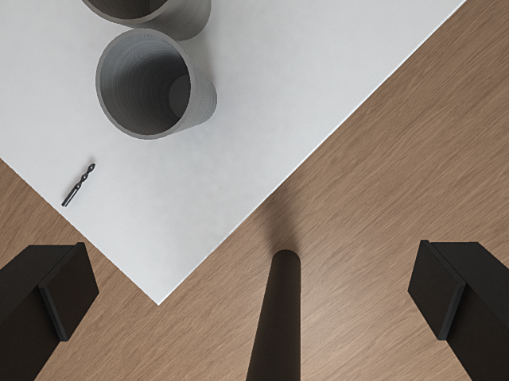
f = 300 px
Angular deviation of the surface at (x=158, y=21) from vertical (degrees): 8°
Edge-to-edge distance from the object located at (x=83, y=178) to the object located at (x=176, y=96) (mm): 97 mm
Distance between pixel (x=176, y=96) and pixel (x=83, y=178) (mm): 130 mm
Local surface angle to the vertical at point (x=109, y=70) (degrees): 7°
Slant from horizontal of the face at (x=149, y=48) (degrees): 83°
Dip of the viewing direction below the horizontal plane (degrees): 76°
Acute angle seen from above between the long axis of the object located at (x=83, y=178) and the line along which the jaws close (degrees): 47°
